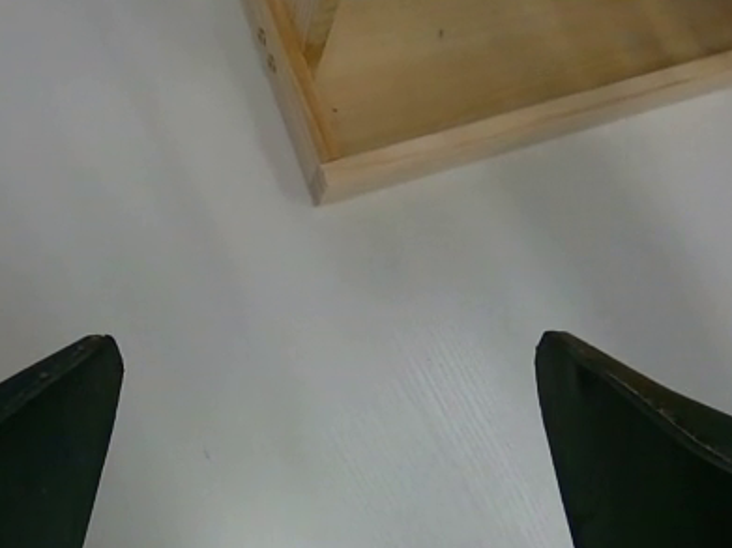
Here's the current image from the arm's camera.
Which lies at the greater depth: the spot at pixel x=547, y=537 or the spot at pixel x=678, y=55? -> The more distant is the spot at pixel x=678, y=55.
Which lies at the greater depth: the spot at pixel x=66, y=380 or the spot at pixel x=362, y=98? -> The more distant is the spot at pixel x=362, y=98.
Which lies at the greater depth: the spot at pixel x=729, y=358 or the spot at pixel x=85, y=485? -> The more distant is the spot at pixel x=729, y=358.
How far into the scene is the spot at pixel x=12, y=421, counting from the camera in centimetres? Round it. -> Estimated at 10 cm.
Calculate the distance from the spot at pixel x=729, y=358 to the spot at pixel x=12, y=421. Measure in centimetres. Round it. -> ~60 cm
